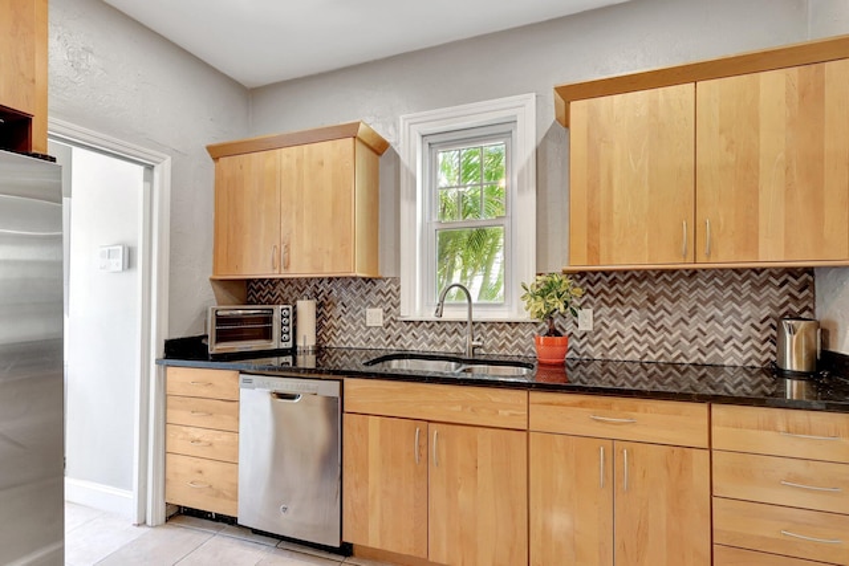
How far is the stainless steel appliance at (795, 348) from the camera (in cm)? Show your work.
Endpoints: (799, 317), (799, 374)
Actual size ≈ 24.1 cm
Apparent size = 374 - 317 = 57 px
Focal length ≈ 440 px
Depth = focal length * actual size / apparent size = 440 * 24.1 / 57 = 186.0 cm
